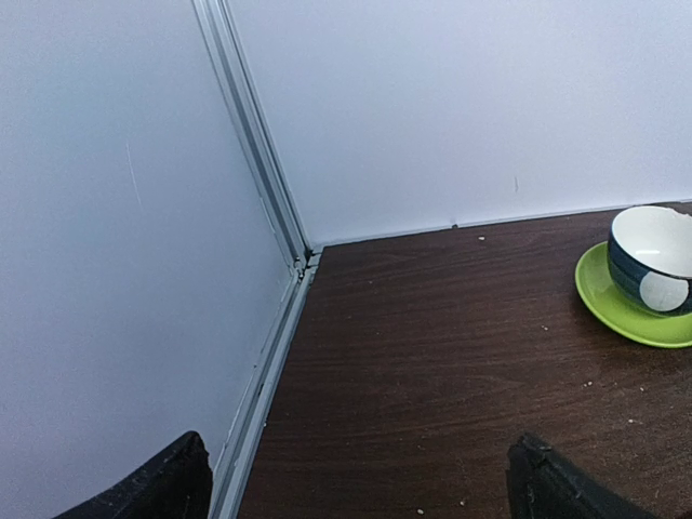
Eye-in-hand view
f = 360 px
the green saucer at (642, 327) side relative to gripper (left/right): Right
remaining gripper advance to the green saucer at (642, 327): 5.2 inches
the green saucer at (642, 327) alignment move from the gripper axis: Right by 9.2 inches; down by 2.0 inches
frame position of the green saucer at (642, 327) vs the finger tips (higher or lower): Higher
